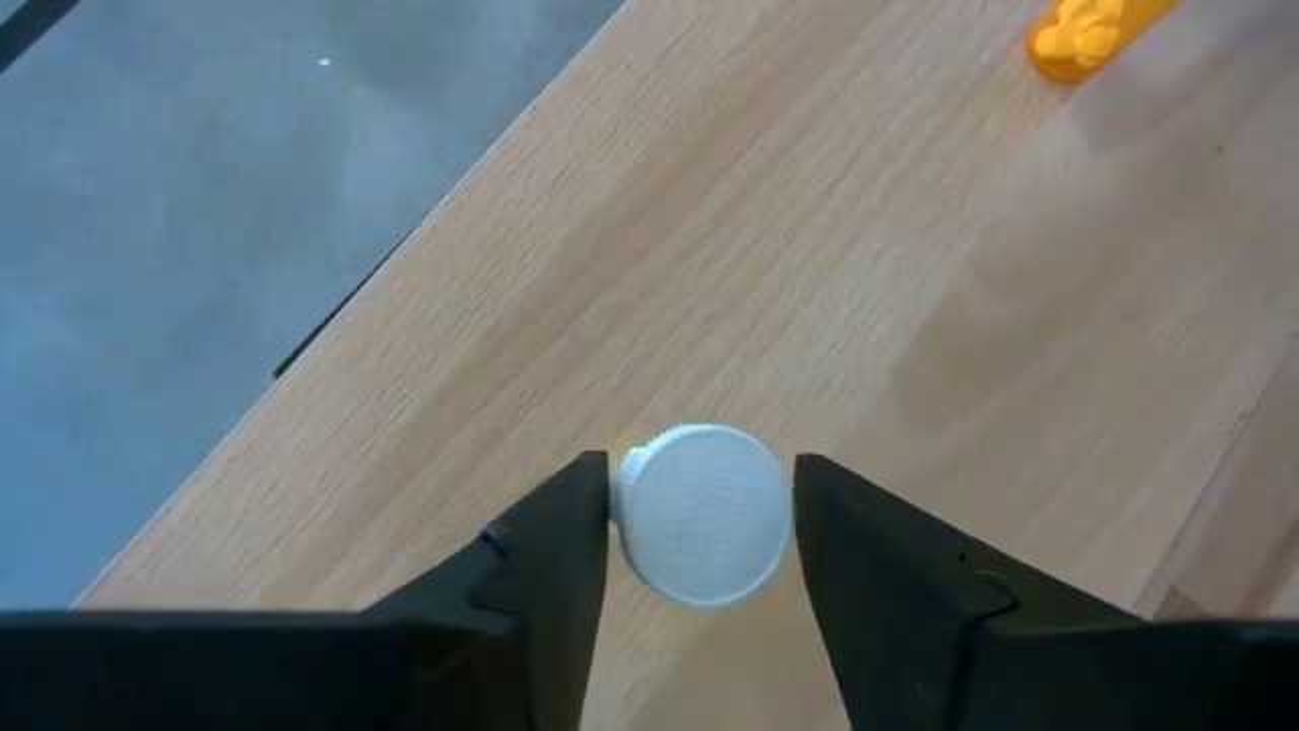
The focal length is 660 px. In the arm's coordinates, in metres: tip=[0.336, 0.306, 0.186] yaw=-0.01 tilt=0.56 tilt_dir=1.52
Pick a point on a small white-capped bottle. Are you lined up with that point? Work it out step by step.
Small white-capped bottle: pixel (699, 514)
Going straight down, the gripper lands at: (714, 485)
Error right in the picture ~ -0.004 m
Error up in the picture ~ -0.005 m
Picture right, in the arm's axes = (cos(yaw), sin(yaw)) = (cos(-0.01), sin(-0.01)) = (1.000, -0.010)
Picture up, in the arm's axes = (-sin(yaw), cos(yaw)) = (0.010, 1.000)
Move = error right * picture right + error up * picture up = -0.004 * (1.000, -0.010) + (-0.005) * (0.010, 1.000) = (-0.004, -0.005) m
Goal = tip + move = (0.336, 0.306) + (-0.004, -0.005) = (0.332, 0.301) m
Distance to move = sqrt((-0.004)**2 + (-0.005)**2) = 0.006 m
Lined up (within 0.02 m)? 0.006 < 0.02, so yes
